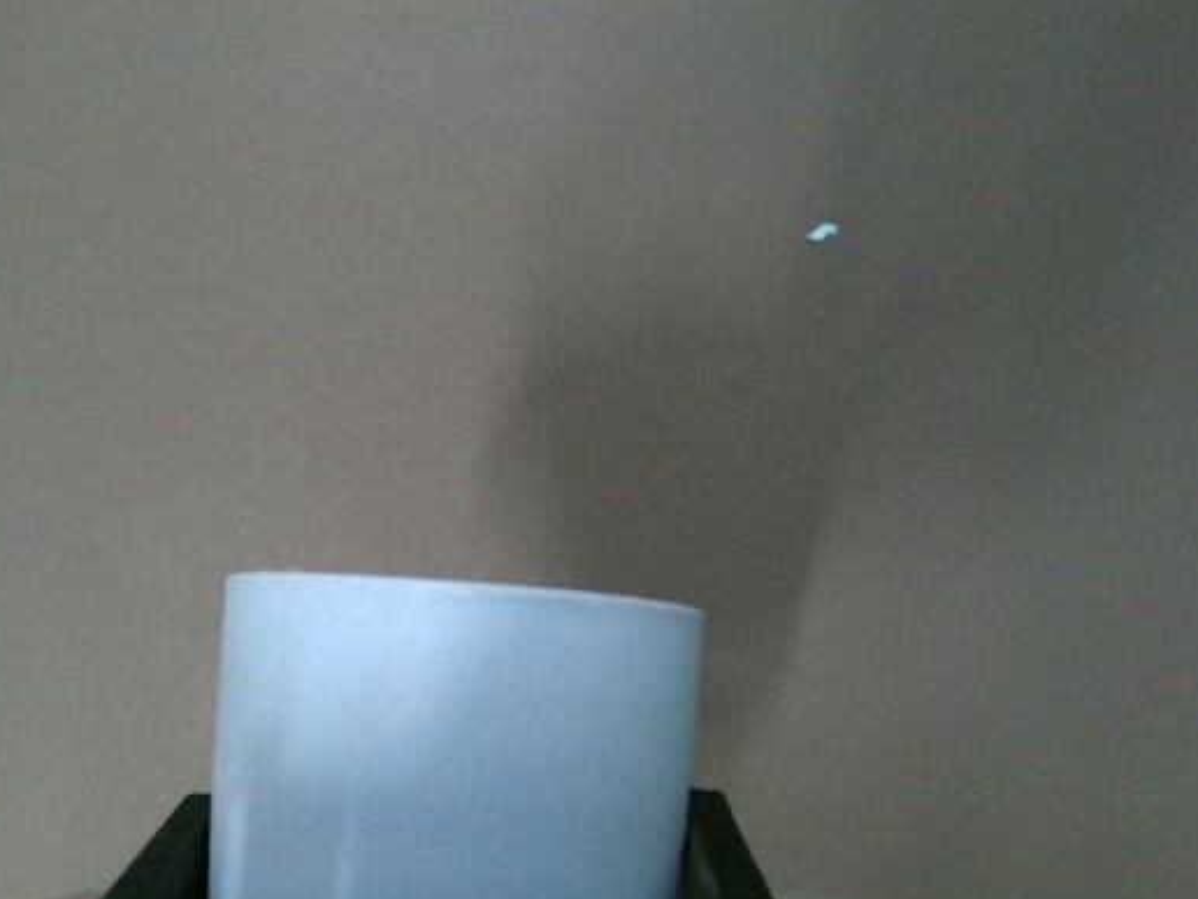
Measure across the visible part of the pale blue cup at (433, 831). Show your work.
Real size: about 6.7 cm
Edge pixels: (214, 820), (680, 845)
Size in pixels = sqrt((680 - 214)^2 + (845 - 820)^2) = 467 px
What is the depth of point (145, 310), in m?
0.255
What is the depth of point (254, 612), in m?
0.123
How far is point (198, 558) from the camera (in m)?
0.264
